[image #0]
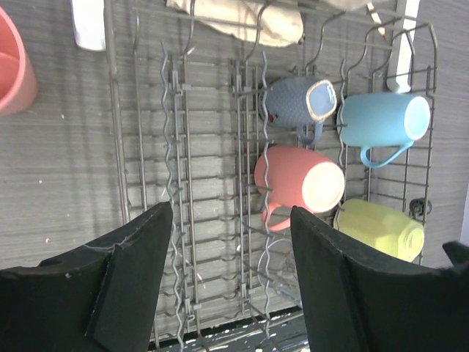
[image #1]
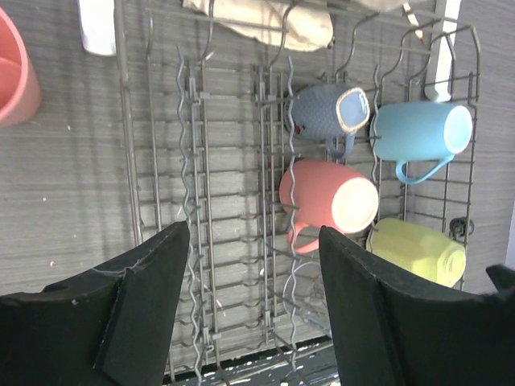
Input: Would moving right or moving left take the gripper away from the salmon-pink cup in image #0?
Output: right
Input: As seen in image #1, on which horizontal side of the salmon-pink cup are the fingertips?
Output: right
